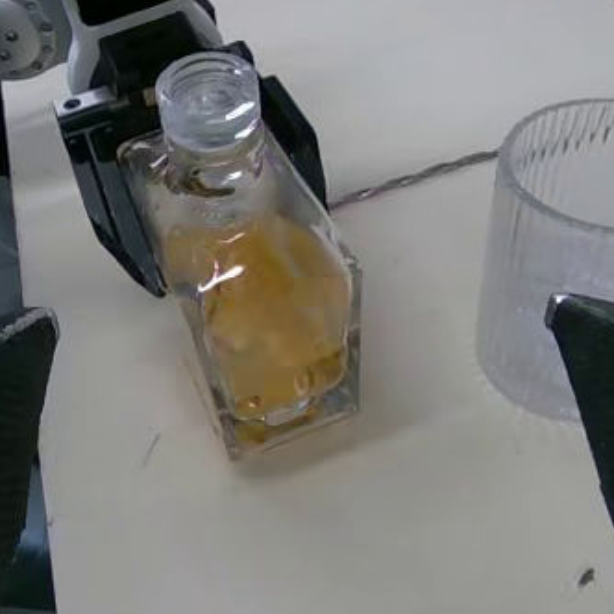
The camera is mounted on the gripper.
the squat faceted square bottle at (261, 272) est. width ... 5.4 centimetres.
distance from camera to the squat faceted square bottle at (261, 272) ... 21.6 centimetres.
